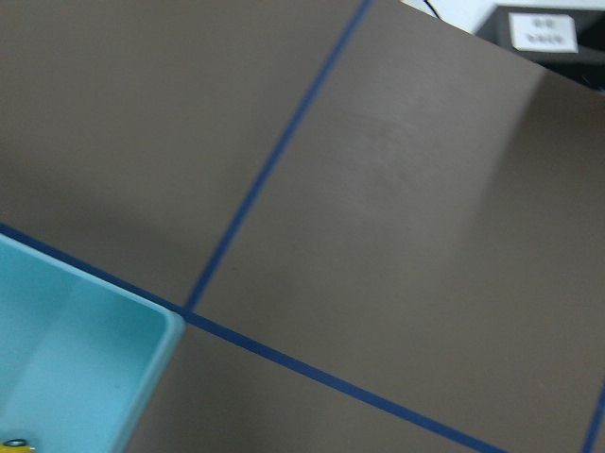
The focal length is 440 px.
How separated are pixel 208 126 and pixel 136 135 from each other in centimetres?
7.0

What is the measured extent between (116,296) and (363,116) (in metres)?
0.296

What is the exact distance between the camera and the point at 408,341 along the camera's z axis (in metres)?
0.410

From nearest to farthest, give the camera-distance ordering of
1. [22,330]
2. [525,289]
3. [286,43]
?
[22,330]
[525,289]
[286,43]

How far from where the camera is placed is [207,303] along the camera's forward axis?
1.324 ft

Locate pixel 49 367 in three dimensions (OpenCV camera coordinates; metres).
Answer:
(-0.224, 0.127, 0.385)

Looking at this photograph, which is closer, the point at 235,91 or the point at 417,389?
the point at 417,389

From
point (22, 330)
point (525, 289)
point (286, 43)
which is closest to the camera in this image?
point (22, 330)

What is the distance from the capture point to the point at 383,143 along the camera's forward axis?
1.453ft

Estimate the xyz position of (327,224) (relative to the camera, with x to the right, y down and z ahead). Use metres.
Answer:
(0.024, -0.001, 0.424)

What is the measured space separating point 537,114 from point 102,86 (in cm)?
44.9

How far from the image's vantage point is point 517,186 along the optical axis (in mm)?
445

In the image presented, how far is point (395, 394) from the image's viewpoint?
401mm

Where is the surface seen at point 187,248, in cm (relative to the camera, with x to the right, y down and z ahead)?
(-10.8, 2.2, 41.1)

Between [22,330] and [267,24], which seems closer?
[22,330]

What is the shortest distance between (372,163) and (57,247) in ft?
1.020

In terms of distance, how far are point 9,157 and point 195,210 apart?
0.183 metres

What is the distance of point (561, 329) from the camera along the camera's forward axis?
0.422 m

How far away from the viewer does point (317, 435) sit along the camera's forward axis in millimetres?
390

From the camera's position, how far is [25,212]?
0.406 m

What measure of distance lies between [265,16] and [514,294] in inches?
14.99

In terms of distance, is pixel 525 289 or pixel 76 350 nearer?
pixel 76 350

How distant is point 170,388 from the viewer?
15.30 inches
